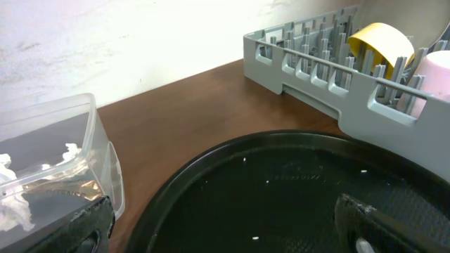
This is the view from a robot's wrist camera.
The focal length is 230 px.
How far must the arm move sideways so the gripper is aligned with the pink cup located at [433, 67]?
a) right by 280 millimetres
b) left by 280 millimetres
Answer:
a
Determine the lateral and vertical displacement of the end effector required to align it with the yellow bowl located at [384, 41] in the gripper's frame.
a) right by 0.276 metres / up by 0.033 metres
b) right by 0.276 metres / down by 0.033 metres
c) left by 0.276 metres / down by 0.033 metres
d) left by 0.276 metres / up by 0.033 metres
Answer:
a
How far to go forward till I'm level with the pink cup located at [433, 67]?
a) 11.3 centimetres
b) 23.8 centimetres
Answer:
b
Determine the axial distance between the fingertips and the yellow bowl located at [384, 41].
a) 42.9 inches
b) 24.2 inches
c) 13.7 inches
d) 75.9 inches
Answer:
c
